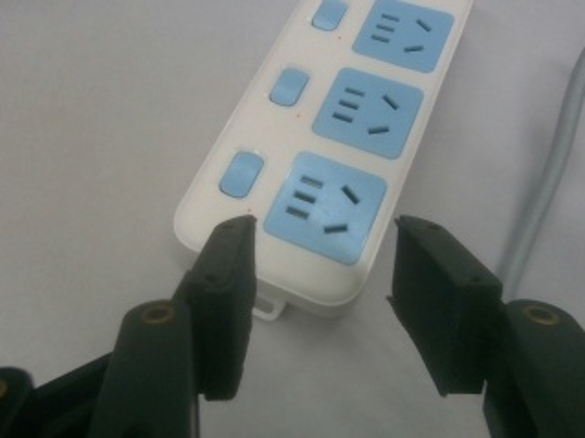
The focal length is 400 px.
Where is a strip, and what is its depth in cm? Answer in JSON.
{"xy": [334, 156], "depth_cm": 14.3}
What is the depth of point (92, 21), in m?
0.218
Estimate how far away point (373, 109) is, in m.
0.150
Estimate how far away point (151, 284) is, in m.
0.160
